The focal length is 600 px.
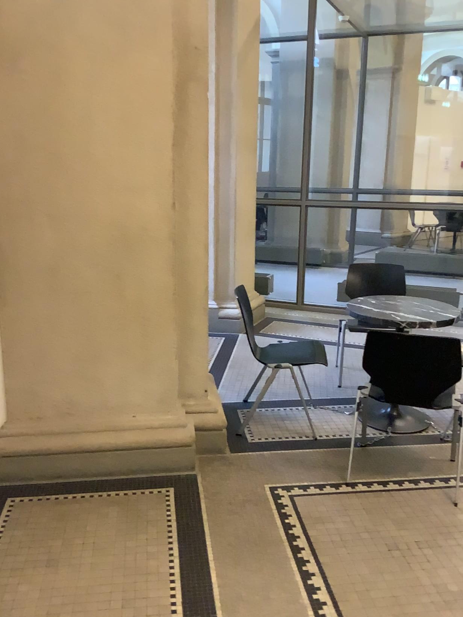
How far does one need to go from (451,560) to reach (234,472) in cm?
110

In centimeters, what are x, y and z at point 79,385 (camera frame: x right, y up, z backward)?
(-76, -39, -300)

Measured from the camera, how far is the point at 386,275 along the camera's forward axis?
14.6 ft

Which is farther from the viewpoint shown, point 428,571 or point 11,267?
point 11,267

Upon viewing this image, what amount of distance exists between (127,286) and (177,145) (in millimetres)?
727

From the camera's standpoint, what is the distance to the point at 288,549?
247 centimetres

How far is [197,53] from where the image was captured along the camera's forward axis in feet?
9.43

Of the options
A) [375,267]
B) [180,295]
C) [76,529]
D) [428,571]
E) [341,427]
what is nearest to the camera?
[428,571]

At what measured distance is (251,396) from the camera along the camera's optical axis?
397 centimetres

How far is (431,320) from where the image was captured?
3.37m

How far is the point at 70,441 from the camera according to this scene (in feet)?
9.88

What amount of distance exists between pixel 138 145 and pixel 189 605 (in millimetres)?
1936

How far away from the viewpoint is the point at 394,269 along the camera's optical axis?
4.53m

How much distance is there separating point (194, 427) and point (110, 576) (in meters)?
1.18

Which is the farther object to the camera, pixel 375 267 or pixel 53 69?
pixel 375 267

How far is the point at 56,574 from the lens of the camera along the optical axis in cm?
231

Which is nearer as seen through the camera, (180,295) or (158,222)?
(158,222)

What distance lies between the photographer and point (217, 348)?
485cm

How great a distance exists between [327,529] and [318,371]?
1898mm

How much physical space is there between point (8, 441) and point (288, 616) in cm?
161

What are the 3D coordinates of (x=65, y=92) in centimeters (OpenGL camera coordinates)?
(-74, 97, -266)

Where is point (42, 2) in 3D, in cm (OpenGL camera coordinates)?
(-81, 132, -256)

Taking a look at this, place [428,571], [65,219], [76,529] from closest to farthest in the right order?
[428,571]
[76,529]
[65,219]
